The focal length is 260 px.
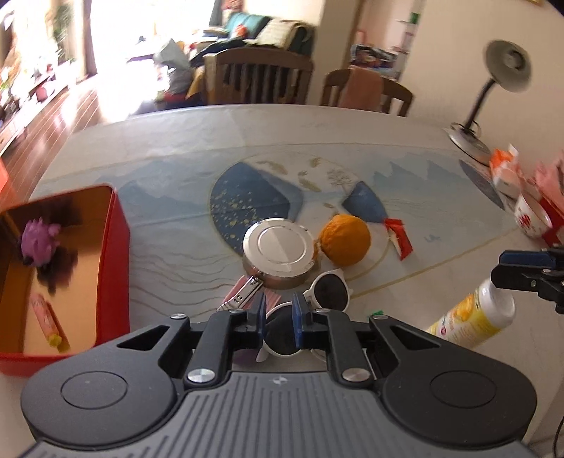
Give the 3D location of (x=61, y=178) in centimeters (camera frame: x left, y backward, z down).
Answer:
(35.9, -31.9, -9.6)

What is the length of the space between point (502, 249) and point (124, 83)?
139.15 inches

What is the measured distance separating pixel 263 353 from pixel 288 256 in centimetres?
9.7

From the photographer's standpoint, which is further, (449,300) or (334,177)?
(334,177)

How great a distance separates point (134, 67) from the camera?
7.652 ft

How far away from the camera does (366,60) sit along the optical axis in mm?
2738

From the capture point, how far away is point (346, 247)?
0.26 meters

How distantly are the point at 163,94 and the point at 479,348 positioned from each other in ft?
9.21

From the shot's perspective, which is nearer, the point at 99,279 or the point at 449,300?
the point at 99,279

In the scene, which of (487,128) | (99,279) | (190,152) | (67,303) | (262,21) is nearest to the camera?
(99,279)

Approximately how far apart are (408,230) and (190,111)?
1.556ft

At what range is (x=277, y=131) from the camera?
47.4 cm

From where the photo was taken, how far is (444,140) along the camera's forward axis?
25.16 inches

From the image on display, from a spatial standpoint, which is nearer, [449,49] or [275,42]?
[449,49]

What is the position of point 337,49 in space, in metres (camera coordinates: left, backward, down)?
(-0.483, -1.737, -1.537)

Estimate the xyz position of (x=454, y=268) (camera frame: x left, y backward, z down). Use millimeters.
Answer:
(-249, -311, 46)

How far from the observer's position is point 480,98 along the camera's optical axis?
547 millimetres

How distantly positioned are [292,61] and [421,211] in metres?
0.99

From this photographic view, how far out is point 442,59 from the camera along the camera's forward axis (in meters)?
0.78

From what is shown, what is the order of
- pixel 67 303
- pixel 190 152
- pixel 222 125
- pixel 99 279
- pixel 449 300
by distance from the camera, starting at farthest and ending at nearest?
pixel 222 125 → pixel 190 152 → pixel 449 300 → pixel 67 303 → pixel 99 279

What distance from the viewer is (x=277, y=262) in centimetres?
25.3

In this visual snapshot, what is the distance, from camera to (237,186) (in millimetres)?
352

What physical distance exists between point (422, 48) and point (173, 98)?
6.696 ft
